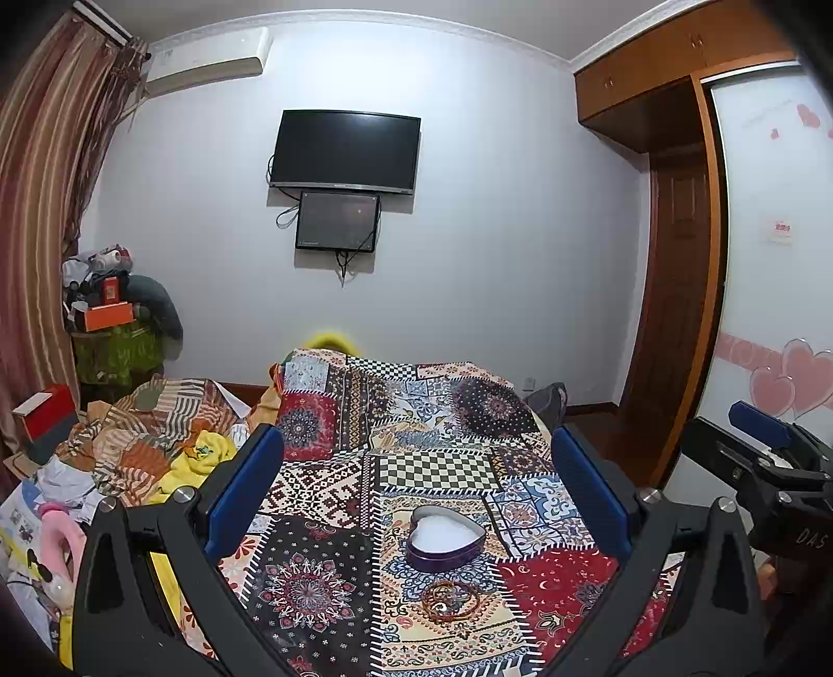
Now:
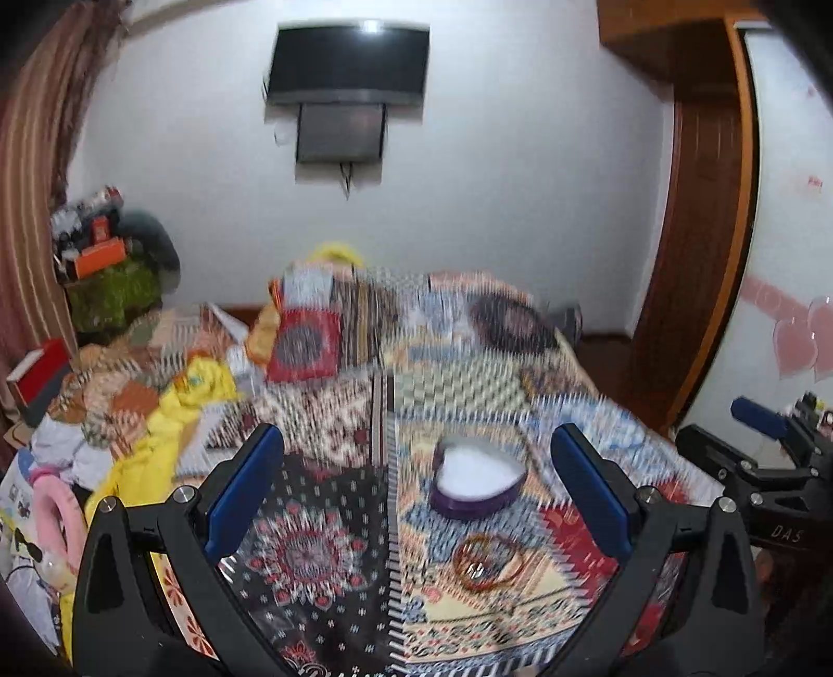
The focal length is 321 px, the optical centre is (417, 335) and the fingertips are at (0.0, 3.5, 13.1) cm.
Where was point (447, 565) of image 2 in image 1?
[417, 602]
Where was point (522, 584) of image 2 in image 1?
[477, 617]
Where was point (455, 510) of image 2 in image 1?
[427, 560]
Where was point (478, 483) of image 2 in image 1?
[446, 542]
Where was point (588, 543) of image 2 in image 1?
[533, 589]
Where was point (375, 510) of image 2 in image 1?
[362, 561]
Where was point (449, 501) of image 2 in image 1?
[422, 553]
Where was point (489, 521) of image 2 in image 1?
[453, 572]
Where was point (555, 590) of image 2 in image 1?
[503, 621]
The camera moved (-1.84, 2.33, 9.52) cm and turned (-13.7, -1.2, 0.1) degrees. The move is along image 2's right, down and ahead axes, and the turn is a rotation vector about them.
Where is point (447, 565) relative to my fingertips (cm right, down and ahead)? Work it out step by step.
Match in image 1: (417, 602)
Lens distortion: too large to triangulate
Depth ≈ 21.5 cm
Right of the camera ≈ 2.5 cm
Down from the camera ≈ 19.1 cm
From the fingertips = (right, down, depth) − fingertips = (2.5, 19.1, 21.5) − (0.0, 3.5, 13.1) = (2.5, 15.6, 8.4) cm
Between the fingers? no
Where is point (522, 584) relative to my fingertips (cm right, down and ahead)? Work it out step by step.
Match in image 1: (477, 617)
Lens distortion: too large to triangulate
Depth ≈ 18.9 cm
Right of the camera ≈ 8.5 cm
Down from the camera ≈ 19.9 cm
From the fingertips = (right, down, depth) − fingertips = (8.5, 19.9, 18.9) − (0.0, 3.5, 13.1) = (8.5, 16.4, 5.8) cm
Between the fingers? no
